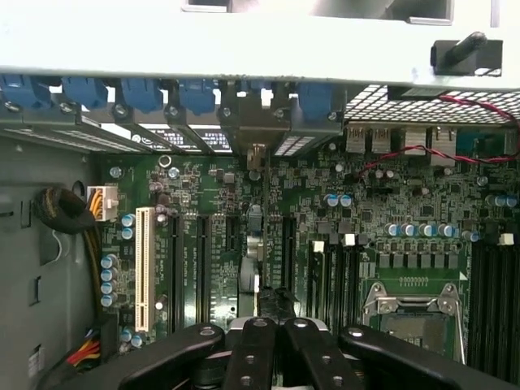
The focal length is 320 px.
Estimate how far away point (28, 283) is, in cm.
16.8
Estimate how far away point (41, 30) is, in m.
0.079
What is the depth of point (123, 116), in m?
0.123
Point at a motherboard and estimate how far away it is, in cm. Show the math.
Location: (370, 248)
Edge pixels: (102, 237), (474, 248)
Size in the image = √((474 − 102)² + (248 − 237)²) = 372 px
Actual size ≈ 27.6 cm
Distance from the camera = focal length × actual size ÷ size in the image = 320 × 27.6 ÷ 372 = 23.7 cm
